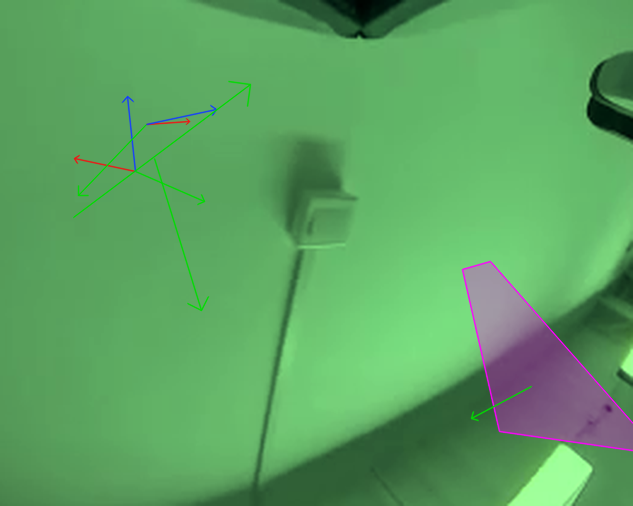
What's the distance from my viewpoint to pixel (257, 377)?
69.5 centimetres.
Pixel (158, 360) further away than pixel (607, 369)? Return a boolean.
False
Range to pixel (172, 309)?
52.1 centimetres.
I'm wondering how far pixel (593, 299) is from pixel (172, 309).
316.8 centimetres.
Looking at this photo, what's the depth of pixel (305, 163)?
50.7 centimetres.
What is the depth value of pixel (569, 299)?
190.1 centimetres.
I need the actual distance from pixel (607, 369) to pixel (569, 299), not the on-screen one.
94.3 centimetres.
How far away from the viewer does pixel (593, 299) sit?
250.1 centimetres.
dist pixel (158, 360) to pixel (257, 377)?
20.6 centimetres.
